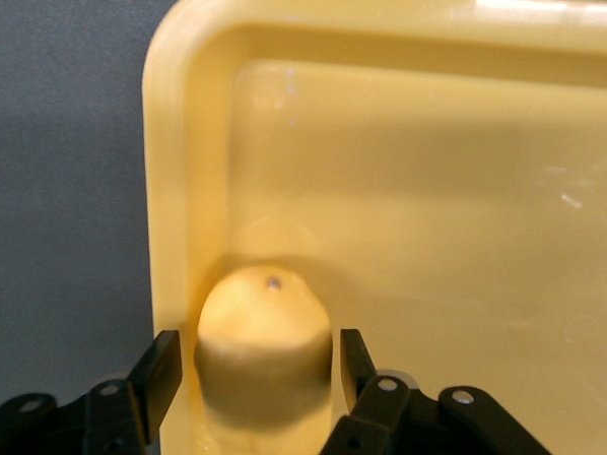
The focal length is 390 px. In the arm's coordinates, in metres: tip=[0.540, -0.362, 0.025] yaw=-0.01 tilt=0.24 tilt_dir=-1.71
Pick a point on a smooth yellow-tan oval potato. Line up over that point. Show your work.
Smooth yellow-tan oval potato: at (264, 328)
Where the gripper would land: (260, 364)
Gap right in the image ≈ 0.004 m
Gap up in the image ≈ 0.029 m
Image right, in the arm's axes = (cos(yaw), sin(yaw)) = (cos(-0.01), sin(-0.01)) = (1.000, -0.010)
Image up, in the arm's axes = (-sin(yaw), cos(yaw)) = (0.010, 1.000)
Move = gap right × image right + gap up × image up = 0.004 × (1.000, -0.010) + 0.029 × (0.010, 1.000) = (0.004, 0.029) m
Goal = tip + move = (0.540, -0.362) + (0.004, 0.029) = (0.544, -0.333) m
Distance to move = √(0.004² + 0.029²) = 0.029 m
Lined up before the move (within 0.02 m)? 0.029 ≥ 0.02, so no
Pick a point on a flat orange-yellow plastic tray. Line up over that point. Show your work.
Flat orange-yellow plastic tray: at (384, 120)
Where the gripper would land: (260, 364)
Gap right in the image ≈ 0.050 m
Gap up in the image ≈ 0.097 m
Image right, in the arm's axes = (cos(yaw), sin(yaw)) = (cos(-0.01), sin(-0.01)) = (1.000, -0.010)
Image up, in the arm's axes = (-sin(yaw), cos(yaw)) = (0.010, 1.000)
Move = gap right × image right + gap up × image up = 0.050 × (1.000, -0.010) + 0.097 × (0.010, 1.000) = (0.051, 0.097) m
Goal = tip + move = (0.540, -0.362) + (0.051, 0.097) = (0.591, -0.265) m
Distance to move = √(0.051² + 0.097²) = 0.110 m
Lined up before the move (within 0.02 m)? 0.110 ≥ 0.02, so no
